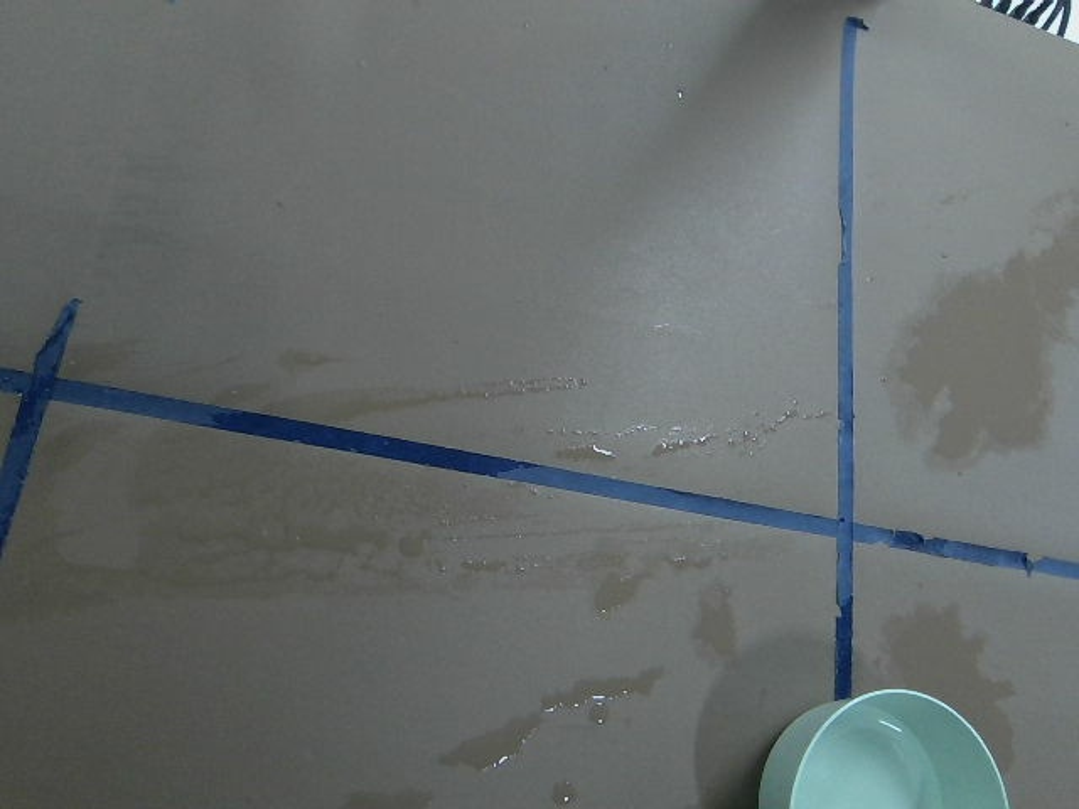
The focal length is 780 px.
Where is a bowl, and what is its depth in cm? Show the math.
Pixel: (885, 762)
Opposite edges: (771, 749), (988, 749)
Apparent span = 988 - 771 = 217 px
Real span ≈ 10.3 cm
Distance from the camera = focal length × real span / apparent span = 780 × 10.3 / 217 = 37.0 cm
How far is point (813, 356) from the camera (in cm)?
44.8
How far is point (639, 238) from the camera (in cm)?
43.3
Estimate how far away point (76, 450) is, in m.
0.328
